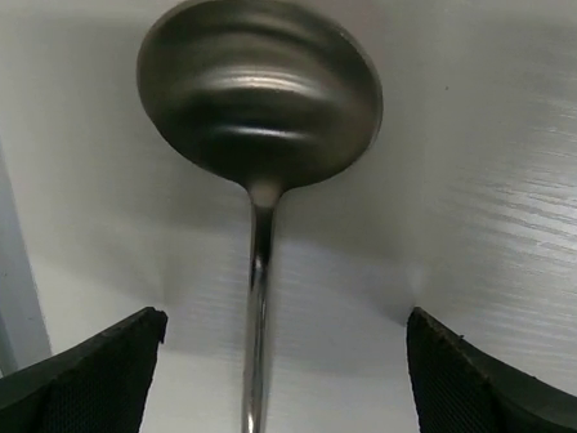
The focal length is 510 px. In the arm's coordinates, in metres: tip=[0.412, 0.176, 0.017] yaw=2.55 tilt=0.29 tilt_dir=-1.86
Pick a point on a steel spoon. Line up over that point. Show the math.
Steel spoon: pixel (258, 88)
Where the gripper would land: (281, 309)
Gap right in the picture: about -0.001 m
Gap up in the picture: about 0.071 m
Picture right, in the arm's axes = (cos(yaw), sin(yaw)) = (cos(2.55), sin(2.55)) = (-0.830, 0.558)
Picture up, in the arm's axes = (-sin(yaw), cos(yaw)) = (-0.558, -0.830)
Move = gap right * picture right + gap up * picture up = -0.001 * (-0.830, 0.558) + 0.071 * (-0.558, -0.830) = (-0.039, -0.059) m
New position = tip + move = (0.412, 0.176) + (-0.039, -0.059) = (0.373, 0.117) m
Length of the move = sqrt((-0.039)^2 + (-0.059)^2) = 0.071 m
Lined up already (within 0.02 m)? 0.071 >= 0.02, so no
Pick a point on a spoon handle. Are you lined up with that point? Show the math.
Spoon handle: pixel (262, 210)
Where the gripper would land: (281, 309)
Gap right in the picture: about -0.003 m
Gap up in the picture: about 0.037 m
Picture right, in the arm's axes = (cos(yaw), sin(yaw)) = (cos(2.55), sin(2.55)) = (-0.830, 0.558)
Picture up, in the arm's axes = (-sin(yaw), cos(yaw)) = (-0.558, -0.830)
Move = gap right * picture right + gap up * picture up = -0.003 * (-0.830, 0.558) + 0.037 * (-0.558, -0.830) = (-0.018, -0.032) m
New position = tip + move = (0.412, 0.176) + (-0.018, -0.032) = (0.394, 0.144) m
Length of the move = sqrt((-0.018)^2 + (-0.032)^2) = 0.037 m
Lined up (within 0.02 m)? 0.037 >= 0.02, so no
